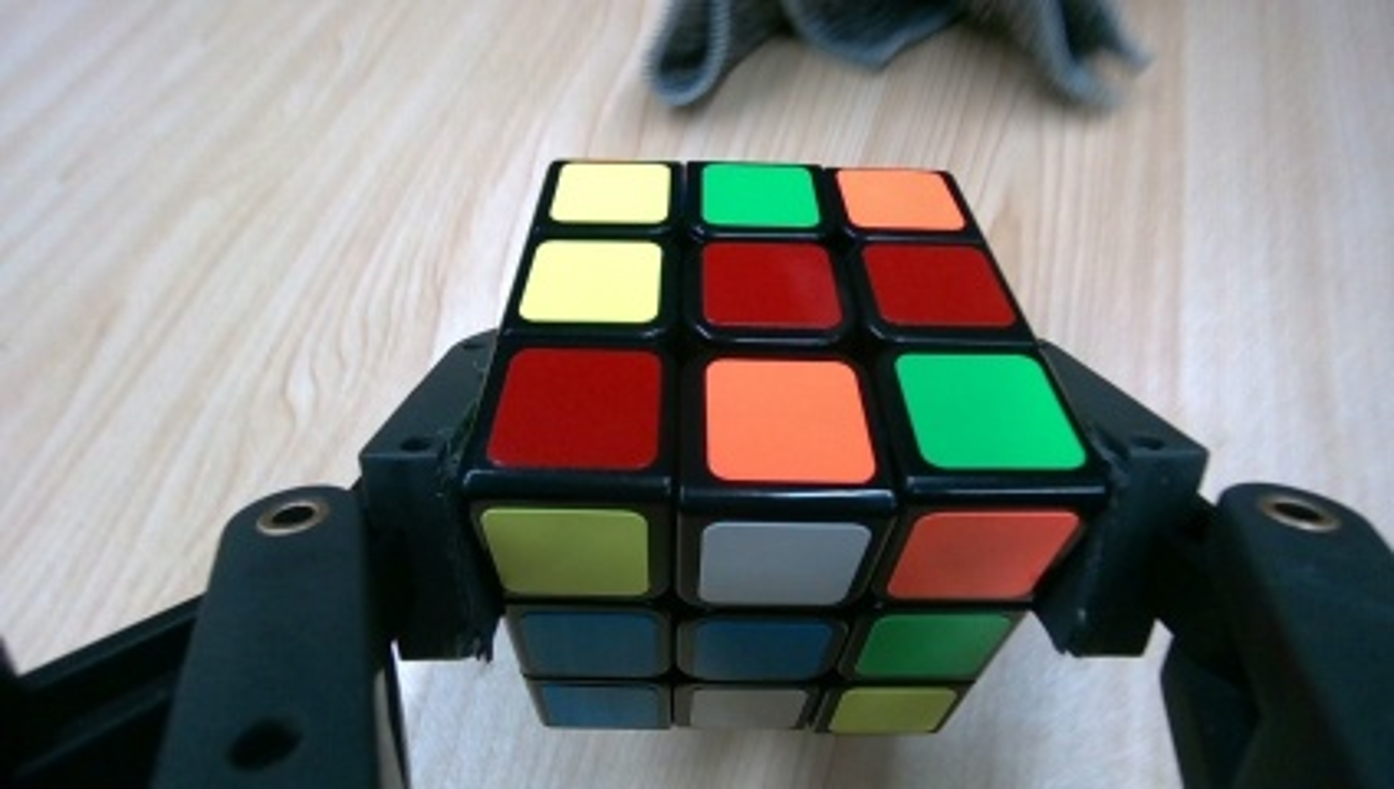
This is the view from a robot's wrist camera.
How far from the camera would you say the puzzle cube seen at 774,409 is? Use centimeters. approx. 7.5 centimeters
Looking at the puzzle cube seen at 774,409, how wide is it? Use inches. approx. 2.4 inches
